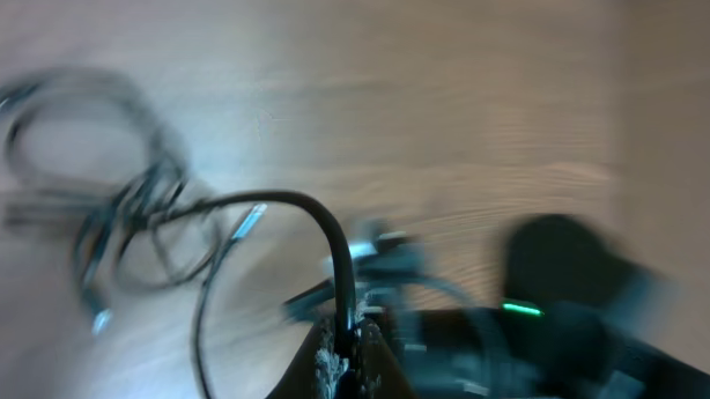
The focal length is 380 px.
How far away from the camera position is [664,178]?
2.456 ft

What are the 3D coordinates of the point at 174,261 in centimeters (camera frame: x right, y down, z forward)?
(-19.5, 6.7, 40.1)

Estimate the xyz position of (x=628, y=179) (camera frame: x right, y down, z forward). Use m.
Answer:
(0.590, -0.042, 0.807)

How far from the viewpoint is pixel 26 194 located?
340 millimetres

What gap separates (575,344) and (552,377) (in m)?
0.03

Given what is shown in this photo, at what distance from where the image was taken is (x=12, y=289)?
335 millimetres

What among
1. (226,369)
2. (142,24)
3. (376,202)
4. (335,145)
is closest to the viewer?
(142,24)

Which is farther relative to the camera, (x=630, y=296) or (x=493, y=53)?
(x=493, y=53)

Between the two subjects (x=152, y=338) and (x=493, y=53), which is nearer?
(x=152, y=338)

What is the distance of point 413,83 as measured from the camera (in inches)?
21.89

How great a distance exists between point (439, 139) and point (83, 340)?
510mm

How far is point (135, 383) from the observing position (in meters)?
0.39

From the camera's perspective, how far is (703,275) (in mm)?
702

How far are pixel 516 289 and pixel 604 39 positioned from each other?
33.69 inches

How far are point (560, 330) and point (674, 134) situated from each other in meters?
0.78

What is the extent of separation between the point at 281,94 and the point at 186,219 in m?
0.18

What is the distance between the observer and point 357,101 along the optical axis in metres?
0.51

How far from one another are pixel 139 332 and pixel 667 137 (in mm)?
950

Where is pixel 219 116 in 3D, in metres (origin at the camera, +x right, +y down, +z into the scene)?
(-0.153, -0.094, 0.422)

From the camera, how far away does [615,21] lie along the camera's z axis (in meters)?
0.81

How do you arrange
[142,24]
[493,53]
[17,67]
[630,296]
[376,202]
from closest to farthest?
[630,296], [17,67], [142,24], [376,202], [493,53]

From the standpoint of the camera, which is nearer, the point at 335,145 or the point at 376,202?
the point at 335,145

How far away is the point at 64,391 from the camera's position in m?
0.36
